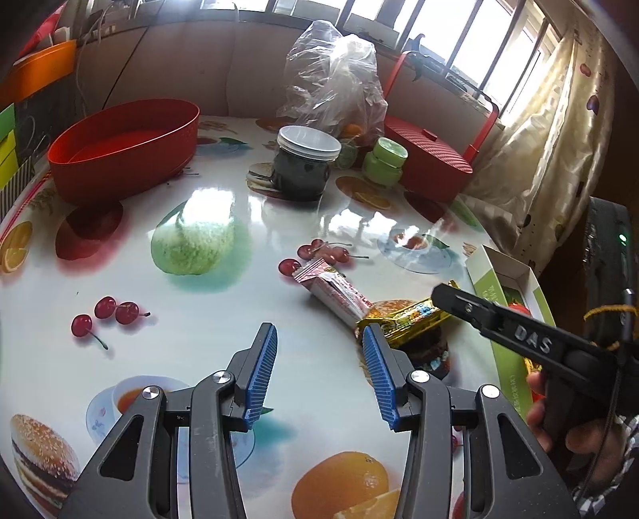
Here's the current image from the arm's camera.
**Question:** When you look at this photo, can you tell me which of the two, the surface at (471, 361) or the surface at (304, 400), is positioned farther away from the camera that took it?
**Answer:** My answer is the surface at (471, 361).

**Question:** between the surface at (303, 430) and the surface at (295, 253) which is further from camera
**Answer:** The surface at (295, 253) is further away.

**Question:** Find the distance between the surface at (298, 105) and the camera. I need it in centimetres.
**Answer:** Its depth is about 28.9 centimetres.

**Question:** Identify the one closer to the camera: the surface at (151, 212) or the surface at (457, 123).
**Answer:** The surface at (151, 212), I think.

